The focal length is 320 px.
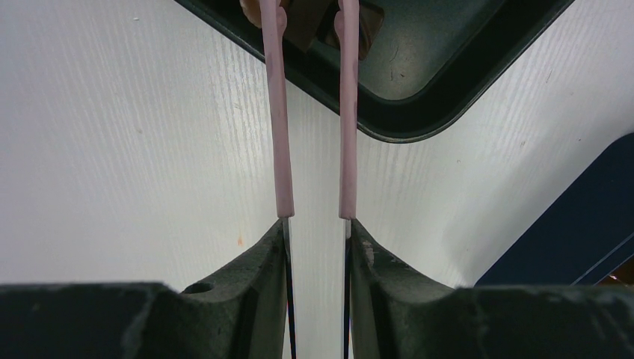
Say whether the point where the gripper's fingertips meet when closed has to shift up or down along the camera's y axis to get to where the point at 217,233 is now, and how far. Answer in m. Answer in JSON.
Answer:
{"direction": "down", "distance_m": 0.020}

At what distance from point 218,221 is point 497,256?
22.7 cm

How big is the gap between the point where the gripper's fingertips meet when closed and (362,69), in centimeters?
9.0

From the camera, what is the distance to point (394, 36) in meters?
0.172

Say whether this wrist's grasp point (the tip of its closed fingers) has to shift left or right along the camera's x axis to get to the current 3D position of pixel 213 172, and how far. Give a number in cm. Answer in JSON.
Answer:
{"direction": "left", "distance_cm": 6.9}

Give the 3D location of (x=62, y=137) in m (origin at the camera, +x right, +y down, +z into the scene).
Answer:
(-0.155, -0.026, 0.191)

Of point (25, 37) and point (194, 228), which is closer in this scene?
point (25, 37)

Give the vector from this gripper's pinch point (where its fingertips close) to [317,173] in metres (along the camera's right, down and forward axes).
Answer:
(-0.001, -0.023, 0.067)

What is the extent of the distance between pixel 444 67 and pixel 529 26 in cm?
4.3

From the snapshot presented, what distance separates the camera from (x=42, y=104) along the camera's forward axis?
180 mm

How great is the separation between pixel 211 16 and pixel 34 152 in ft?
0.486

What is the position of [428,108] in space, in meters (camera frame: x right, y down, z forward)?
(0.061, -0.041, 0.183)

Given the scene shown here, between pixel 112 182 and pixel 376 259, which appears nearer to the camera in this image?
pixel 376 259

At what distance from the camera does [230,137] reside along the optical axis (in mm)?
198

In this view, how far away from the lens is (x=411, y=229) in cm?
24.8

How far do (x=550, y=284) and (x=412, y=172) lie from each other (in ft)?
0.415

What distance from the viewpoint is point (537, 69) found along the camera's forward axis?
0.188 metres

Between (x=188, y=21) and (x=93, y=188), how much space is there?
0.128 metres

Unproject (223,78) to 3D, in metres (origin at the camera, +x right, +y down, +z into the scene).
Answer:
(-0.055, -0.057, 0.179)

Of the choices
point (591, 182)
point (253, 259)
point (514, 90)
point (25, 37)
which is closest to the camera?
point (253, 259)

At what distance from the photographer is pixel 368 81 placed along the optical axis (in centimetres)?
18.4

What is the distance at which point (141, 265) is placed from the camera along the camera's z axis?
24.9 cm

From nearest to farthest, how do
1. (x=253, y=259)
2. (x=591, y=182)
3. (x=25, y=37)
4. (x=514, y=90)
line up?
(x=253, y=259) → (x=25, y=37) → (x=514, y=90) → (x=591, y=182)

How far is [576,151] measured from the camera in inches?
8.64

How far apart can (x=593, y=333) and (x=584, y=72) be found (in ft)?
0.724

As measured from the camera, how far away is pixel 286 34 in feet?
0.487

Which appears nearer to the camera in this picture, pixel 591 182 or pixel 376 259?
pixel 376 259
